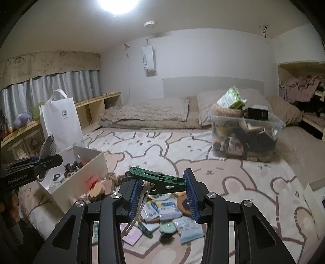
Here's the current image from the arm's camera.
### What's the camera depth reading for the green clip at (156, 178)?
103 mm

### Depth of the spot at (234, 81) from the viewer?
1060 mm

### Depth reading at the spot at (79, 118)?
1141 mm

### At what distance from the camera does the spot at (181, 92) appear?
1260 mm

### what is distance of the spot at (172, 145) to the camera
710 mm

